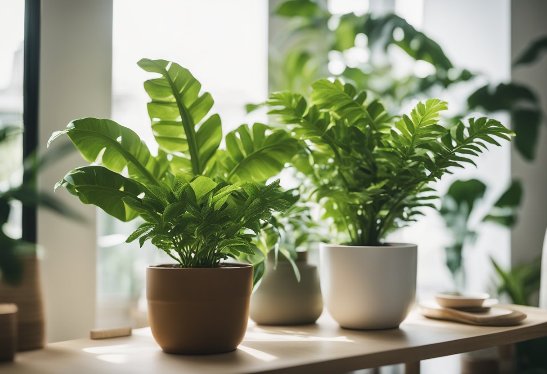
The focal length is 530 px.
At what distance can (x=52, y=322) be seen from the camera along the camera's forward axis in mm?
1315

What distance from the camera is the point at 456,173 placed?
2389mm

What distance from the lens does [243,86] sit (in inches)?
72.1

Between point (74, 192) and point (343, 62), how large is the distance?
1.48 m

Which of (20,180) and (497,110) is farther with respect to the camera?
(497,110)

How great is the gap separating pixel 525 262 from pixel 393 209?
4.60 ft

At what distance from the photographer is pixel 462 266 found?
2143 millimetres

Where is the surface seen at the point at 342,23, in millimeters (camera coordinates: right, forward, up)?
(250, 1924, 595)

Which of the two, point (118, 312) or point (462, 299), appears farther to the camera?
point (118, 312)

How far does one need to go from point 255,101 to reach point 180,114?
85 cm

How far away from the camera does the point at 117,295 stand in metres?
1.54

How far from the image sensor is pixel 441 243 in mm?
2420

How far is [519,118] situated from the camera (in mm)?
2062

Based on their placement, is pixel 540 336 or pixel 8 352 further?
pixel 540 336

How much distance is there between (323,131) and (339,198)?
14 centimetres

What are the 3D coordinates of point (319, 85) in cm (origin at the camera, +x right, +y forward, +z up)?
(9, 105, 20)

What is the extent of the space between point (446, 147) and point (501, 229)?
1.39 meters

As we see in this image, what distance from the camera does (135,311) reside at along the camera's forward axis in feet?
5.14

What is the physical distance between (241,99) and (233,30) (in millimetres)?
234

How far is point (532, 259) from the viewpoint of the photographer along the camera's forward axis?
7.32 ft

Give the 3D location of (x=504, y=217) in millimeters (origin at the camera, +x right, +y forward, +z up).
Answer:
(921, 2111, -121)

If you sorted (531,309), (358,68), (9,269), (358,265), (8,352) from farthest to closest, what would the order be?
(358,68) → (531,309) → (358,265) → (8,352) → (9,269)

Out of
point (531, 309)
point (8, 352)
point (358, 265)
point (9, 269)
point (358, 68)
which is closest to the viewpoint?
point (9, 269)
